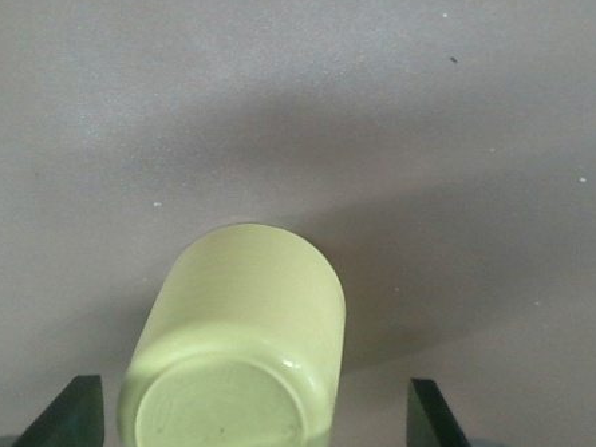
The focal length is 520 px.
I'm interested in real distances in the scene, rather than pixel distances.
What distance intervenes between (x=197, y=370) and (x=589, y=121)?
170 millimetres

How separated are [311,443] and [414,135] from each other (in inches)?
4.64

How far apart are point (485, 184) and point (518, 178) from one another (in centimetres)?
1.3

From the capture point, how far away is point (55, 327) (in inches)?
8.56

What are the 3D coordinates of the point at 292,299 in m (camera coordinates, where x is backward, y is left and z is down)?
(-0.159, 0.002, 0.023)

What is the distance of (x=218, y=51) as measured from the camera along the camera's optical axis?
19.4cm

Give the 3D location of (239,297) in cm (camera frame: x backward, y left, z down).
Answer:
(-14.6, 1.7, 2.1)

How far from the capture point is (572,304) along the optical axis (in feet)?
0.69

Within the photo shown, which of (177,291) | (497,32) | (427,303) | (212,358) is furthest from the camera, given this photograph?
(427,303)

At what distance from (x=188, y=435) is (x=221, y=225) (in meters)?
0.09

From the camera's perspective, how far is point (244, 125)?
199 mm

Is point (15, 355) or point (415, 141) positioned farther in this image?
point (15, 355)

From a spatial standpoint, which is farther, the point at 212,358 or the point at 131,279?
the point at 131,279

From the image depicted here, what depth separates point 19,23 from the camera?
19.3 centimetres

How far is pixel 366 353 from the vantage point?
0.22 meters

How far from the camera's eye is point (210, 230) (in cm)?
20.8

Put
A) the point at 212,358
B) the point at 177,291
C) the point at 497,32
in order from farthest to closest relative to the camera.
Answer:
1. the point at 497,32
2. the point at 177,291
3. the point at 212,358

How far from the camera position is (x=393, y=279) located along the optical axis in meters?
0.21

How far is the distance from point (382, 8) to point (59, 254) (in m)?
0.16

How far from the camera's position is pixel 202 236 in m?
0.21

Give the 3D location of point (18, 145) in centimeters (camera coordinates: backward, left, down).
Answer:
(-20.2, 11.1, -3.1)

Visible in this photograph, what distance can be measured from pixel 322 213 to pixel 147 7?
0.10 metres

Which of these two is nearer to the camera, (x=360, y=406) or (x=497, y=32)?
(x=497, y=32)
